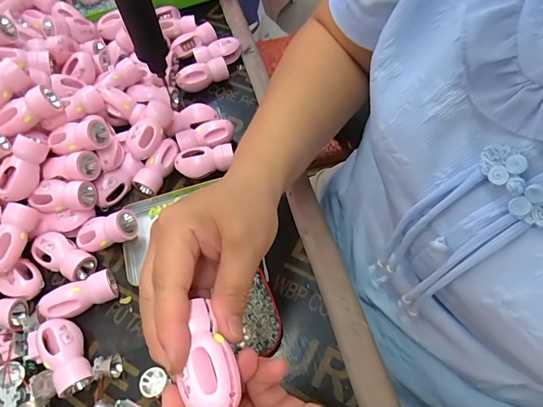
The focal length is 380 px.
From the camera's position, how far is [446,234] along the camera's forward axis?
23.3cm

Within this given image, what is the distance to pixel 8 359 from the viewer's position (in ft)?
1.092

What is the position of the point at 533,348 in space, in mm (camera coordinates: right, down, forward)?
(141, 78, 205)

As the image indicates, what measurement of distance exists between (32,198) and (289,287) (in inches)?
10.74

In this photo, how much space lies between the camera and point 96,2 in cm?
59.3

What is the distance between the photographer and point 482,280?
21.8cm

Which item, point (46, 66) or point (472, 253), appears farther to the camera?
point (46, 66)

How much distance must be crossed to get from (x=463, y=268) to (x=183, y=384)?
173 millimetres

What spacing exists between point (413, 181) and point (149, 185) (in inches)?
11.08

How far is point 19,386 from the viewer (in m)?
0.330

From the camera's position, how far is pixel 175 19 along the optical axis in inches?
22.03

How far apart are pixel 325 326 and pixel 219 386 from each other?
0.169 m

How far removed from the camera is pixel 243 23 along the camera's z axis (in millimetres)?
571

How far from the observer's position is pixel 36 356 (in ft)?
1.124

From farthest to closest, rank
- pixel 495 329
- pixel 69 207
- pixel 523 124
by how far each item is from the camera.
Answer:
pixel 69 207 > pixel 495 329 > pixel 523 124

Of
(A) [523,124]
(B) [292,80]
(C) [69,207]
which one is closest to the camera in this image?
(A) [523,124]

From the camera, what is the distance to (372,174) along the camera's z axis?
36.8 cm

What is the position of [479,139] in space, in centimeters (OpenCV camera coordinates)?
(11.9, -3.7, 21.8)

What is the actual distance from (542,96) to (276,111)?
0.623 ft

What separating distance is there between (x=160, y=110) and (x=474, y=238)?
0.344 m

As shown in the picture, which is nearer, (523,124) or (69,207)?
(523,124)

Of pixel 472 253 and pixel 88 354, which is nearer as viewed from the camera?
pixel 472 253

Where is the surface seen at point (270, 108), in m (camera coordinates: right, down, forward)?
(-0.001, -0.083, 0.334)
